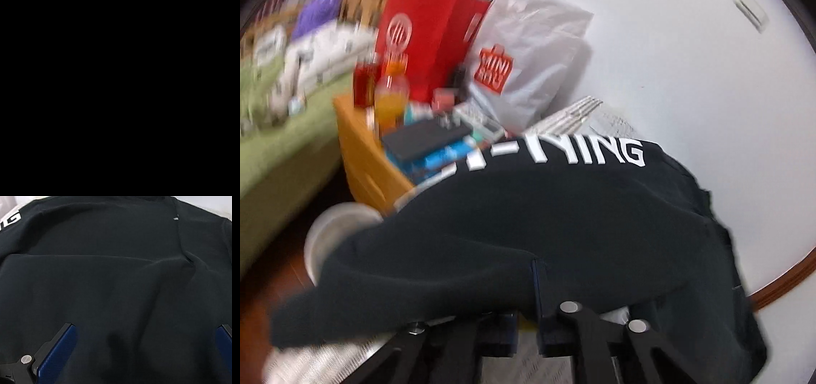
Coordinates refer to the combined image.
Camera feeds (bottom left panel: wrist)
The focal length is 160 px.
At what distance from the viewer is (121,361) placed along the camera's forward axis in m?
0.15

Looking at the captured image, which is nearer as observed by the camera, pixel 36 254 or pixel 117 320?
pixel 117 320

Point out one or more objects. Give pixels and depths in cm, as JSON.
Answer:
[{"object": "black sweatshirt", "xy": [117, 267], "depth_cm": 22.8}]

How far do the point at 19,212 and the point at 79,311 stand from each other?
408 millimetres

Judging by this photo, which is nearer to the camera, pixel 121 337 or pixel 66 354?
pixel 66 354

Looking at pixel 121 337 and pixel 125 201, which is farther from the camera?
pixel 125 201

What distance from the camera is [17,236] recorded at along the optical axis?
27.0cm

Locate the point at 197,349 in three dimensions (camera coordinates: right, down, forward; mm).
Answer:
(86, 67, 154)

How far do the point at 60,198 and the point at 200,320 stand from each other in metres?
0.46

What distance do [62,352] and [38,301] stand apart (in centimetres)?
12.5

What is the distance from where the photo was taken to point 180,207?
0.39m

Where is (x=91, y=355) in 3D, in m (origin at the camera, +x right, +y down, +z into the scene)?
(-0.026, 0.066, 0.156)

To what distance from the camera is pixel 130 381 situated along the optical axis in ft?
0.46

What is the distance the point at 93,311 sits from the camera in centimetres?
18.6

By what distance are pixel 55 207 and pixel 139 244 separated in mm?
223

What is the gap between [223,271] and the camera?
22.9 centimetres

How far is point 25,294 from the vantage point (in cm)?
20.2

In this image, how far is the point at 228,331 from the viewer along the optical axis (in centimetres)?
8.3
